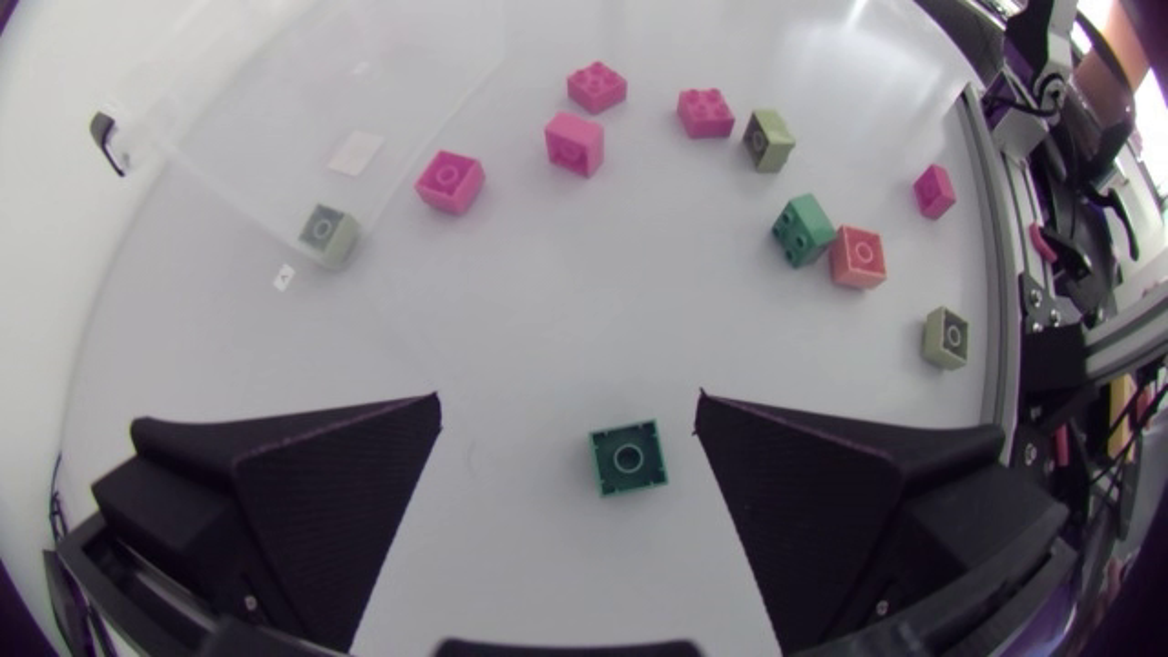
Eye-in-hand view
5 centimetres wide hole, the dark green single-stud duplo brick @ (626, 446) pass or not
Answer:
Yes.
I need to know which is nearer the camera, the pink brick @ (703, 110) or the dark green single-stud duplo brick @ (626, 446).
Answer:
The dark green single-stud duplo brick.
